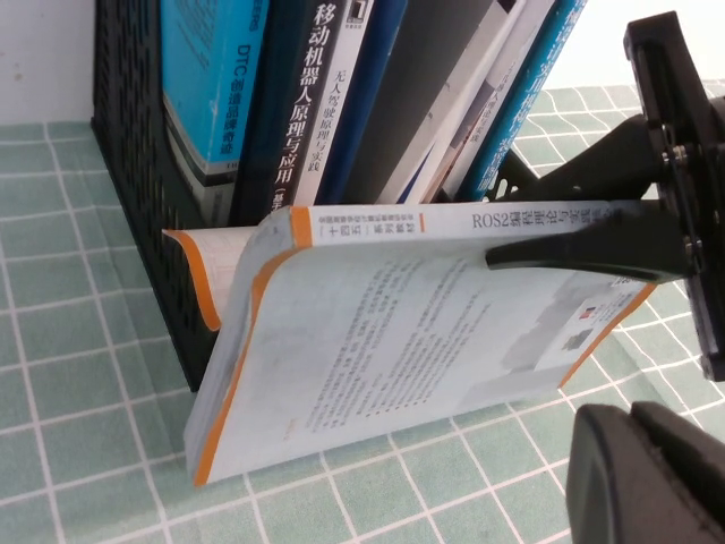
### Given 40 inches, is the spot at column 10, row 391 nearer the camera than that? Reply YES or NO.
YES.

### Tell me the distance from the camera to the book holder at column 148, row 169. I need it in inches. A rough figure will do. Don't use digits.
Eighteen inches.

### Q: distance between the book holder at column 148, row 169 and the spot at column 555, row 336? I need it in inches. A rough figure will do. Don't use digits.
Eleven inches.

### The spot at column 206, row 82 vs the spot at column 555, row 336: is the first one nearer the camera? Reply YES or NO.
YES.

